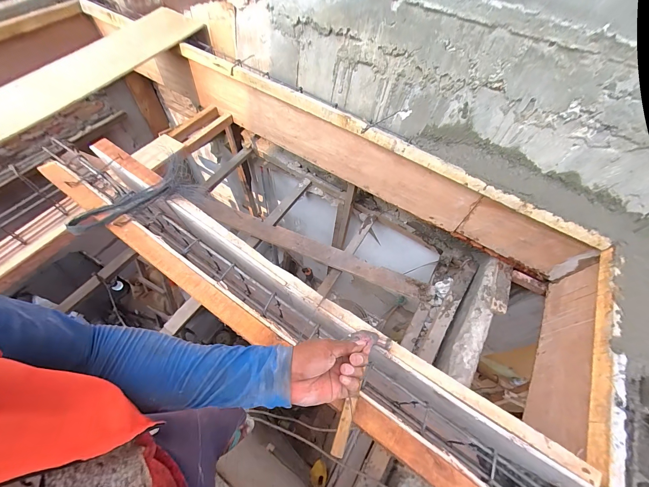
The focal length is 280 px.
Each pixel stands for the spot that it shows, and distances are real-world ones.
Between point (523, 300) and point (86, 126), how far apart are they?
9.665 ft

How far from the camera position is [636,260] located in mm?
931

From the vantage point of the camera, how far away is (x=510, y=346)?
1807 millimetres

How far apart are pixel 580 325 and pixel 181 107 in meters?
2.587

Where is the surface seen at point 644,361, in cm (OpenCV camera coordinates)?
(86.9, 32.1, 75.0)

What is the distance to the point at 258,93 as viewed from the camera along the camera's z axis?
4.395 ft

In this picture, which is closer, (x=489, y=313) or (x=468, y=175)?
(x=468, y=175)

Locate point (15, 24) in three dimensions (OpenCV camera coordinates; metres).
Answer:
(-1.451, -1.028, 1.296)

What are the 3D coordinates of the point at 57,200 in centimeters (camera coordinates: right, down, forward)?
(-105.5, -16.8, 108.8)

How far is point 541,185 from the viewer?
1.112m

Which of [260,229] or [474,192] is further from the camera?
[260,229]

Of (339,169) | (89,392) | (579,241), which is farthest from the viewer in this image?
(339,169)

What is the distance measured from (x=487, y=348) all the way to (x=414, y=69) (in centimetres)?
185.0

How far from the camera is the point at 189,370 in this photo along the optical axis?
339 millimetres

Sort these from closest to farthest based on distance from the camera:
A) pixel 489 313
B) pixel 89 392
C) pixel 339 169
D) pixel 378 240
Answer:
pixel 89 392 → pixel 489 313 → pixel 339 169 → pixel 378 240

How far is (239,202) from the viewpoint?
9.193ft

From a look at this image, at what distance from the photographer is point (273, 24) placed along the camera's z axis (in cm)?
125.1

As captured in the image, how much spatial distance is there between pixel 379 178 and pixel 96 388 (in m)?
1.284

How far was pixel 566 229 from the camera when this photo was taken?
39.52 inches

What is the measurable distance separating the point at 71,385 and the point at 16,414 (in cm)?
4.7

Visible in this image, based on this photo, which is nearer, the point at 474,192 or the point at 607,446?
the point at 607,446

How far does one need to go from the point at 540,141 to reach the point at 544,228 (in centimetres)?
33.0

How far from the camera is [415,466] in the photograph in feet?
1.960
